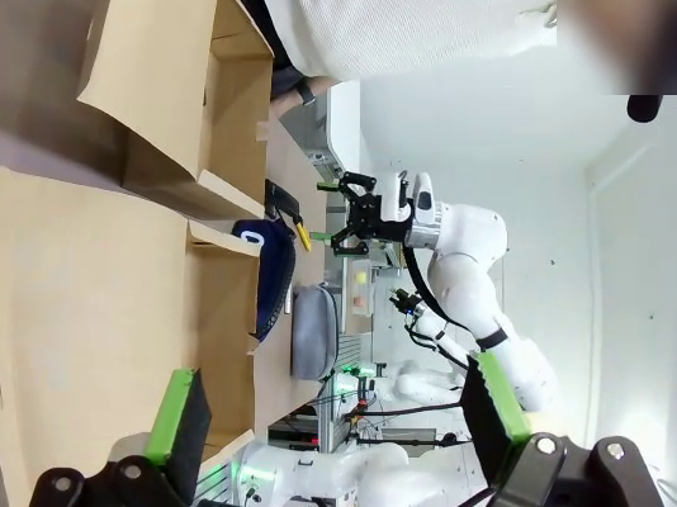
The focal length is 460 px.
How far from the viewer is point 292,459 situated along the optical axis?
100.1cm

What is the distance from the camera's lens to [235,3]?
0.476m

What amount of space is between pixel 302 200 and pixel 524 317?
9.293 feet

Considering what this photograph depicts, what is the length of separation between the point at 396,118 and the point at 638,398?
8.260 feet

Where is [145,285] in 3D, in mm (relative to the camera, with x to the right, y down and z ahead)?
(-147, 25, 328)

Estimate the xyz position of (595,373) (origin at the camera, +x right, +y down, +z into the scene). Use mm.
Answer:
(2024, 929, 3144)

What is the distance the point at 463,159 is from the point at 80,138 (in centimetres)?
341.2

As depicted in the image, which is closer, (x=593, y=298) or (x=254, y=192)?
(x=254, y=192)

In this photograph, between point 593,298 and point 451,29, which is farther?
point 593,298

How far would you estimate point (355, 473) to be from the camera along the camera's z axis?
958 mm

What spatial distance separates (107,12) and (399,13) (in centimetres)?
60.5

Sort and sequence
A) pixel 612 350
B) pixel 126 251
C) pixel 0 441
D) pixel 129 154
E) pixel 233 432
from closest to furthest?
1. pixel 0 441
2. pixel 126 251
3. pixel 129 154
4. pixel 233 432
5. pixel 612 350

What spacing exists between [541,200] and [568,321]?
38.63 inches

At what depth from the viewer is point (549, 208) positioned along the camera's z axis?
135.82 inches

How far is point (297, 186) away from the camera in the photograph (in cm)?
101.8

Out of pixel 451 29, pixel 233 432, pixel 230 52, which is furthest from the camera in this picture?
pixel 451 29

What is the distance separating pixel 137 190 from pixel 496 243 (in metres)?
0.605

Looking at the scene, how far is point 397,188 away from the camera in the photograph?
0.739 m

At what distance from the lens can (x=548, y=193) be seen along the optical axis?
346.9 centimetres

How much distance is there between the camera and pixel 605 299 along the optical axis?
3146 mm

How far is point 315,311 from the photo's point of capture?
0.996 metres

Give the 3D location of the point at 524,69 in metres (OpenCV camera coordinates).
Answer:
(1.077, -1.053, 2.355)

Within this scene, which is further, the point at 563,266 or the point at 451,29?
the point at 563,266
